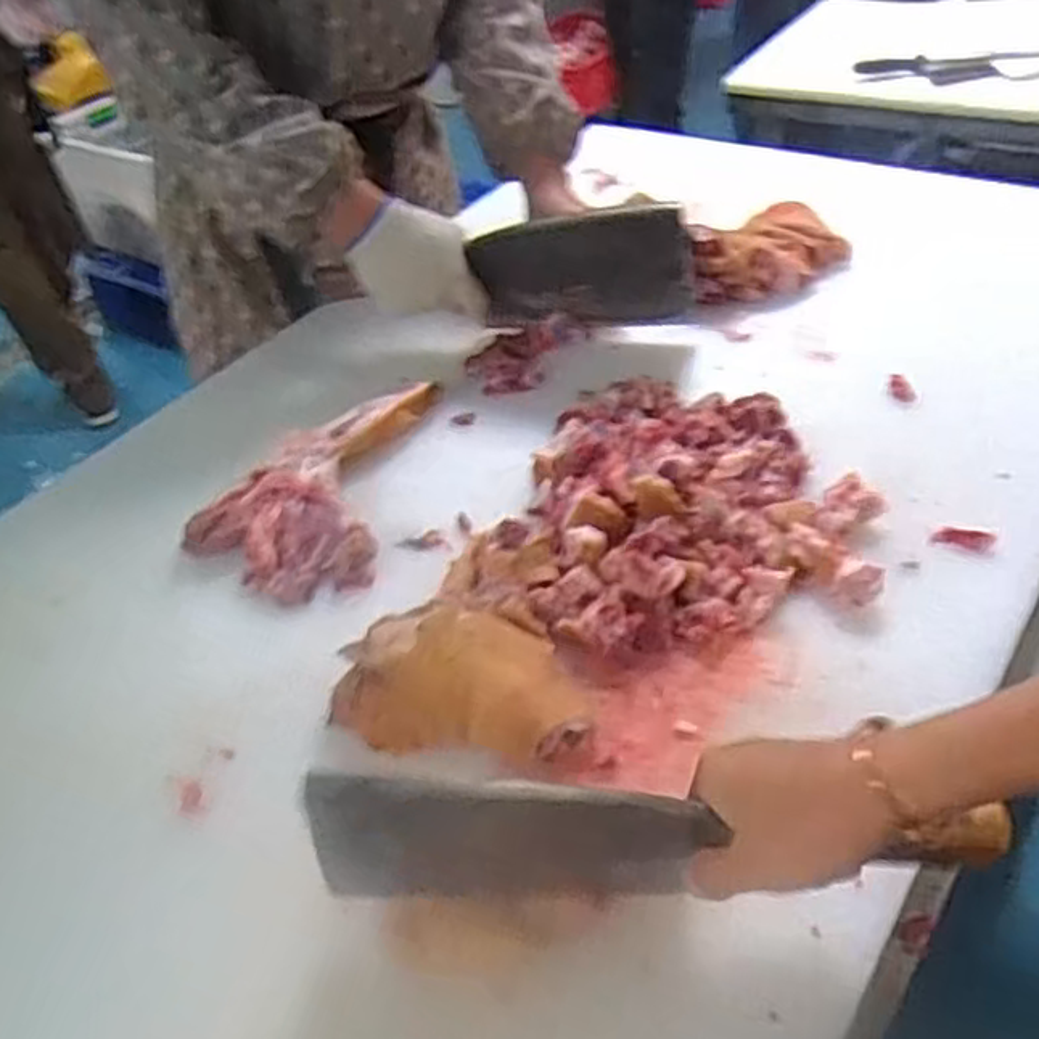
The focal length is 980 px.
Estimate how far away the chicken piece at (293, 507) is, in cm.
85.1
